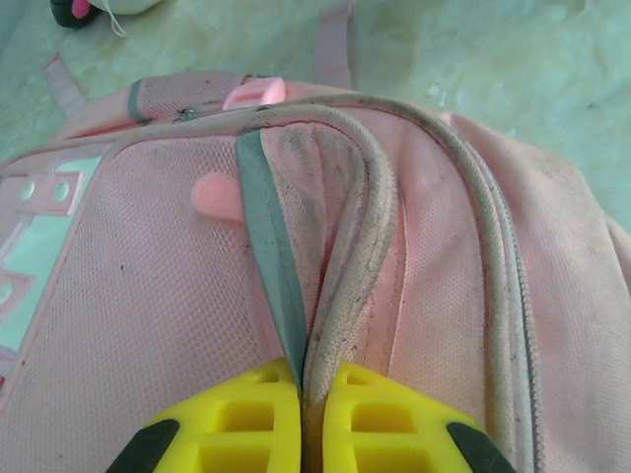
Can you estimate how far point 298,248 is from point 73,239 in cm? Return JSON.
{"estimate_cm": 10.9}
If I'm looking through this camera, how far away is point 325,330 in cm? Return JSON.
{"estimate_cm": 8.0}
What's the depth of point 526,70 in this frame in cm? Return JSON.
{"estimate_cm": 22.4}
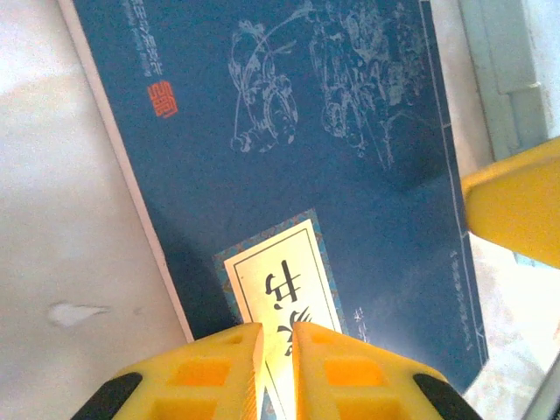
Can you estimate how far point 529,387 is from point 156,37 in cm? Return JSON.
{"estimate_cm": 29.5}
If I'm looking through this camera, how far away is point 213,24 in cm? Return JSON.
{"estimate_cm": 7.9}
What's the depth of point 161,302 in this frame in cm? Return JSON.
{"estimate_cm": 8.6}
